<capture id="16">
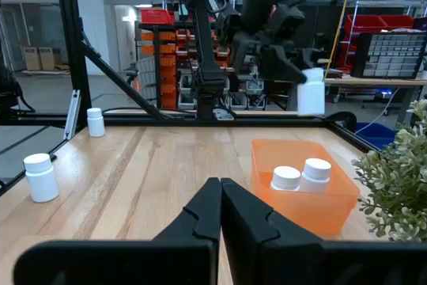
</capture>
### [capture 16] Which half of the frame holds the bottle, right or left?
left

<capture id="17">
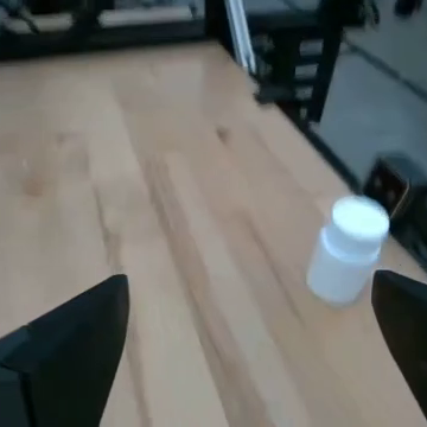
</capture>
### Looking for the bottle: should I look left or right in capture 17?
right

